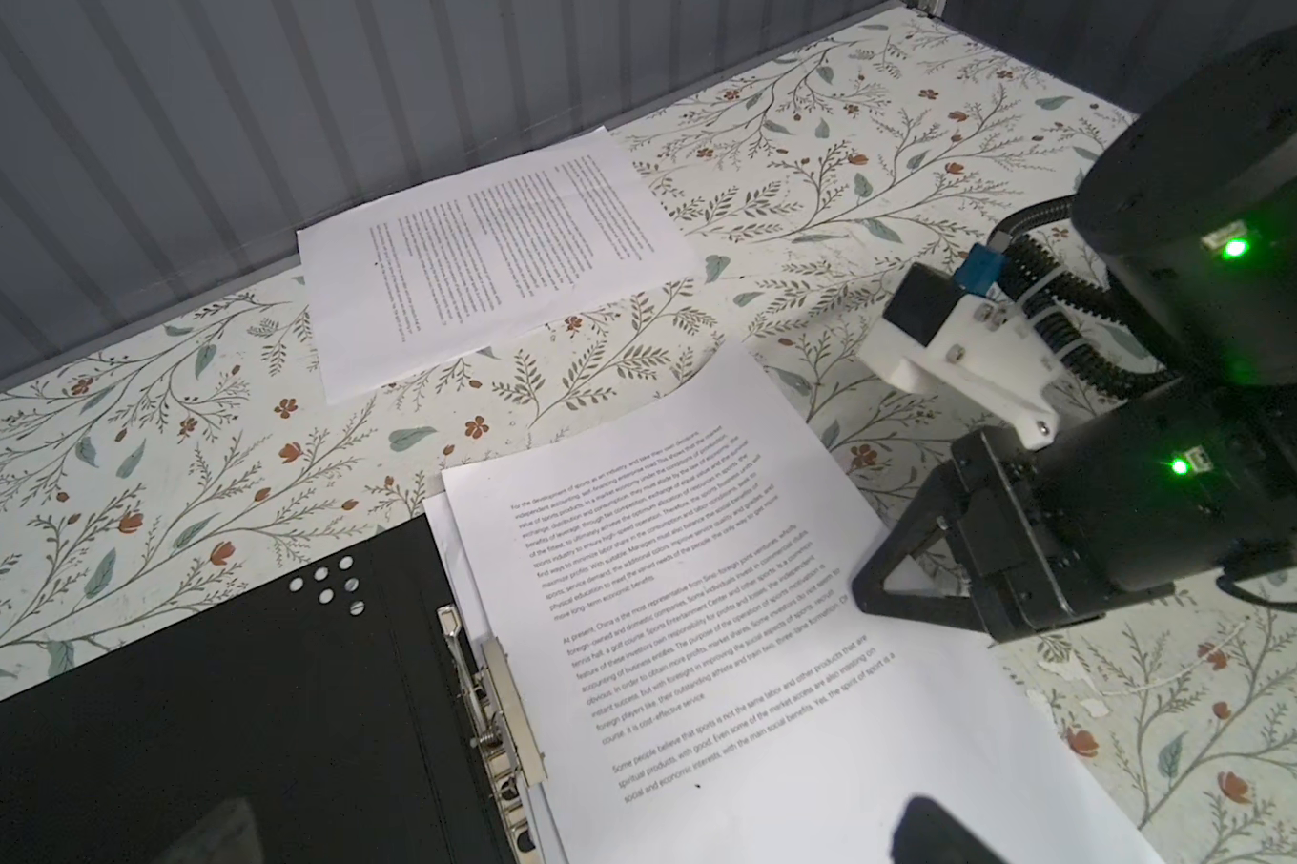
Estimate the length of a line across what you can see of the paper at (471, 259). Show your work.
Real size ≈ 29.3 cm
Edges: (311, 316), (651, 196)
Apparent size = √((651 - 311)² + (316 - 196)²) = 361 px
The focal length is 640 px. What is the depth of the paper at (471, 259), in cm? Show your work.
Depth = focal length · real size / apparent size = 640 · 29.3 / 361 = 51.9 cm
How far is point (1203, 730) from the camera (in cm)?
28.9
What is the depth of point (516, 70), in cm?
57.4
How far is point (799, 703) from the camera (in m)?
0.31
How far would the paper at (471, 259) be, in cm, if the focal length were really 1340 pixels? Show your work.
Depth = focal length · real size / apparent size = 1340 · 29.3 / 361 = 108.8 cm
